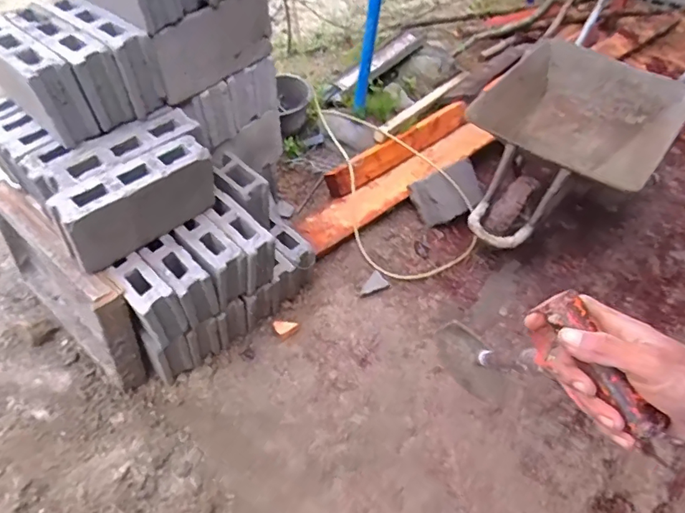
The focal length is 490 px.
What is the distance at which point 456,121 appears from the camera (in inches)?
91.33

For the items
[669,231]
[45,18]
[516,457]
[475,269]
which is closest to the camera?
[45,18]

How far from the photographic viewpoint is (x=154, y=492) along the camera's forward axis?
1.251m

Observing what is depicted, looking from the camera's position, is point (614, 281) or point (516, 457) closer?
point (516, 457)

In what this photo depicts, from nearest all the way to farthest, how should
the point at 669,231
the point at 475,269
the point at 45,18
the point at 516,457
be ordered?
the point at 45,18 < the point at 516,457 < the point at 475,269 < the point at 669,231

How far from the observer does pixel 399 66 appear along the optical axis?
8.200 feet

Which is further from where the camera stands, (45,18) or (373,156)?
(373,156)

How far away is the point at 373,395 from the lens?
5.074 ft

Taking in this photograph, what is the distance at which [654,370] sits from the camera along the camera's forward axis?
0.349 m

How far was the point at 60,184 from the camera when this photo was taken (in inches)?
44.37

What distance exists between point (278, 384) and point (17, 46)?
113.4 centimetres

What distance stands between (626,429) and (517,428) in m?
1.281

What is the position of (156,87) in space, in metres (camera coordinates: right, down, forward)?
(-0.495, -0.449, 1.271)

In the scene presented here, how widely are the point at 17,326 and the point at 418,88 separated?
204.0cm

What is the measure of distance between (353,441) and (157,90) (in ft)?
3.666

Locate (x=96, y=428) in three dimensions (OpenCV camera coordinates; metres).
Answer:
(-0.701, 0.489, 1.355)

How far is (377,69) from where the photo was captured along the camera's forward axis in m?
2.269

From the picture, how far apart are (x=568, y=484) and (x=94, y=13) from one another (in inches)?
73.67

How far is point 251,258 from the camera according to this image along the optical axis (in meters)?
1.323

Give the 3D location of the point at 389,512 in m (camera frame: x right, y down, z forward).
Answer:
(0.127, 0.696, 1.341)

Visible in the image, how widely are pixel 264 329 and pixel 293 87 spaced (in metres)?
1.214

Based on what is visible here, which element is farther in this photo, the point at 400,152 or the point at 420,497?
the point at 400,152

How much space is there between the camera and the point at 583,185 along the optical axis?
227.6 cm
